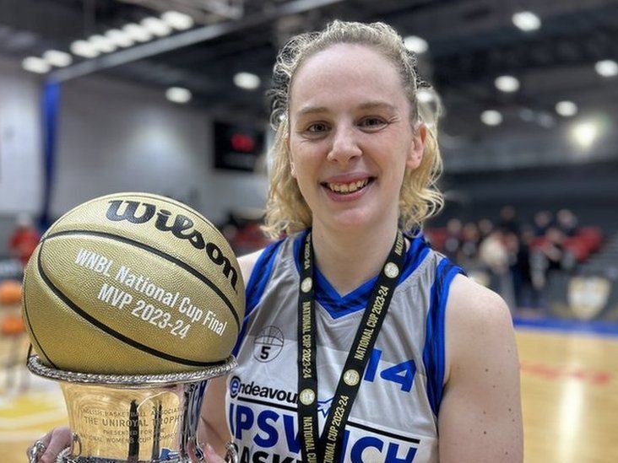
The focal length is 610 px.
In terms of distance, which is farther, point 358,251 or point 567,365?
point 567,365

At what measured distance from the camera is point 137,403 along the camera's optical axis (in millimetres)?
786

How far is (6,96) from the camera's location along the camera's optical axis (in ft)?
41.7

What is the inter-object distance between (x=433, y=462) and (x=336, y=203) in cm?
41

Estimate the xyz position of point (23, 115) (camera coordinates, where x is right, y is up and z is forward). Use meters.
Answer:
(-6.12, 2.48, 12.96)

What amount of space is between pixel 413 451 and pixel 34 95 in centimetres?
1411

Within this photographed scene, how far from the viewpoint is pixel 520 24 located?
950 centimetres

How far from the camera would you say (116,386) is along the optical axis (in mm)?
766

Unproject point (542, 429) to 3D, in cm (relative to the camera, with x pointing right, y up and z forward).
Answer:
(132, -112, 346)

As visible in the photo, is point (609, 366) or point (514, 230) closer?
point (609, 366)

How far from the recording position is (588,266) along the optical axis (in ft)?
40.9

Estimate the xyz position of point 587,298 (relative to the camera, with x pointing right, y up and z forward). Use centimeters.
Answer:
(364, -87, 799)

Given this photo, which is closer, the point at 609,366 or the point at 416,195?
the point at 416,195

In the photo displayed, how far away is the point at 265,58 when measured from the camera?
42.7 ft

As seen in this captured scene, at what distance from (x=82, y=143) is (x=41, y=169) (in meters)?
1.30

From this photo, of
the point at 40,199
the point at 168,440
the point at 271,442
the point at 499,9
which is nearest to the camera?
the point at 168,440

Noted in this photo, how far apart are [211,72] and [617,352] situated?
10.8 metres

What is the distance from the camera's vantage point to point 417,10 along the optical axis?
33.8ft

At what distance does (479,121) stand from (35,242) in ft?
46.7

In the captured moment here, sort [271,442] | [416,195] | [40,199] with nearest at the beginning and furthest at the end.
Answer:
[271,442], [416,195], [40,199]

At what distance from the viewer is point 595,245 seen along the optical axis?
1386cm

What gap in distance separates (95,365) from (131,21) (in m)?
11.0

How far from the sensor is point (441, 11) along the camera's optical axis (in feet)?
33.7
